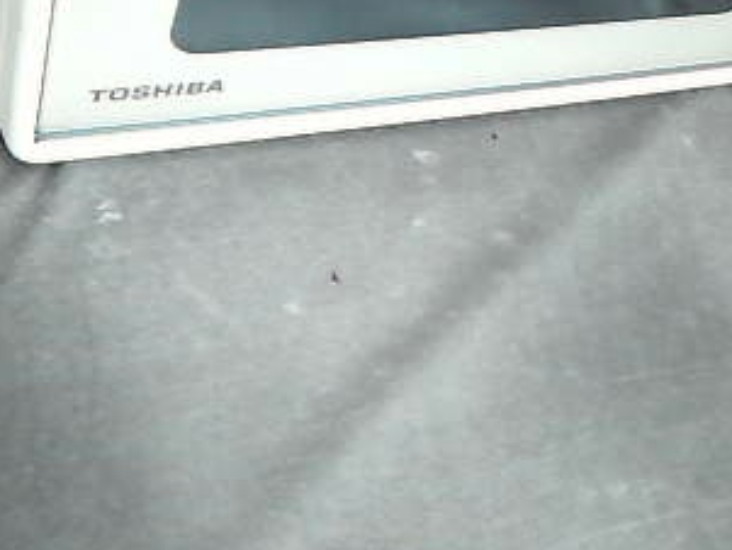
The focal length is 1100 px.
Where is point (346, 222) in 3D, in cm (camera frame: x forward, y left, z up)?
(39.8, 0.7, 1.9)

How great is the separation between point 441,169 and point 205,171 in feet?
0.30

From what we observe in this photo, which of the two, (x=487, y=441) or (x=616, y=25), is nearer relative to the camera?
(x=487, y=441)

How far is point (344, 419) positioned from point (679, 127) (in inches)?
8.59

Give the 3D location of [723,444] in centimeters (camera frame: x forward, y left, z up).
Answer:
(40.8, -13.2, -6.3)

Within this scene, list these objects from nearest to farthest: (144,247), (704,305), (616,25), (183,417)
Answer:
(183,417), (144,247), (616,25), (704,305)

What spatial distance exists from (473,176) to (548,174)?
35 mm

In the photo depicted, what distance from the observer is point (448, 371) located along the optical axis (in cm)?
38.2

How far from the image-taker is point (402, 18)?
425 mm

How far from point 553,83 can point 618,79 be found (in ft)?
0.11

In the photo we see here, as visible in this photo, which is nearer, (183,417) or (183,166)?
(183,417)

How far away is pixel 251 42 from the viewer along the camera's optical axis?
0.33 metres

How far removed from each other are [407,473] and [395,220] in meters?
0.10

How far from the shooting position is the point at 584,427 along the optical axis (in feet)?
1.28

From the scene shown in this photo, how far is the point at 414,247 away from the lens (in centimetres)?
40.3

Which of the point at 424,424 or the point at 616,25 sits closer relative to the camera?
the point at 424,424

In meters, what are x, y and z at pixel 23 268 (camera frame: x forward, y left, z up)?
(0.347, 0.107, 0.002)

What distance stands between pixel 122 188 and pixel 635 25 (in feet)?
0.63

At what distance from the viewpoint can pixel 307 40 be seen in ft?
1.10

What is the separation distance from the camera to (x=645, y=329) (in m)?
0.42

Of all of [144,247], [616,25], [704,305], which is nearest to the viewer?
[144,247]

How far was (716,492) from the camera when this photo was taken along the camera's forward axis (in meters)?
0.40

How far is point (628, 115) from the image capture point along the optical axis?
47.5cm
